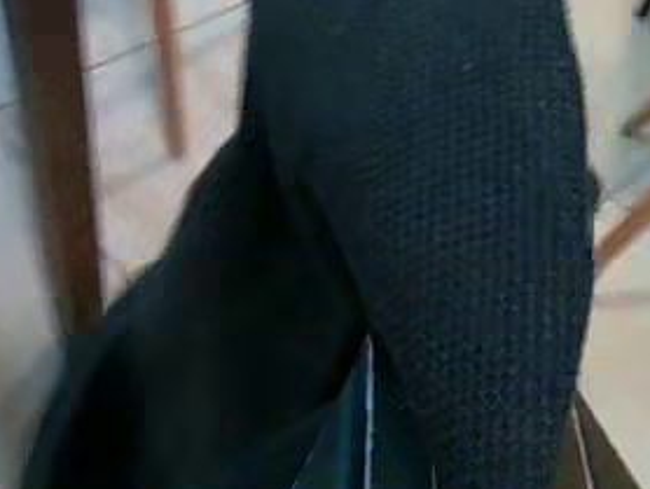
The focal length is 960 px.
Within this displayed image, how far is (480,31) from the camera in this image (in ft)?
0.288

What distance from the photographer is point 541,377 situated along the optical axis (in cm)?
7.0

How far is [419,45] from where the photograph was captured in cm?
9.0

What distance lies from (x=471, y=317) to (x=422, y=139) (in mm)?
18

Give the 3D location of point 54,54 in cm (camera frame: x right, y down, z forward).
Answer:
(-18.7, -13.2, 66.9)

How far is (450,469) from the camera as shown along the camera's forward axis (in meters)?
0.070

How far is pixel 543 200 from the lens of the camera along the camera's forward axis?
2.96 inches

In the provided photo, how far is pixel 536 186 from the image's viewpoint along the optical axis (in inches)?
2.99

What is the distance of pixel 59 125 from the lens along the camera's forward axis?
718mm

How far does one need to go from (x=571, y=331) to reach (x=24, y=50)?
2.122ft

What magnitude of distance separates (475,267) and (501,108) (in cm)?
1.6

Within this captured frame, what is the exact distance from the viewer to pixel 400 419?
2.94 inches

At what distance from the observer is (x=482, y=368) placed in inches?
2.79

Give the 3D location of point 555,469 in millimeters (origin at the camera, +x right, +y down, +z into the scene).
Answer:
(17, 16, 70)

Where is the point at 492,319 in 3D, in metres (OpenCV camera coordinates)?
(0.013, 0.006, 0.072)
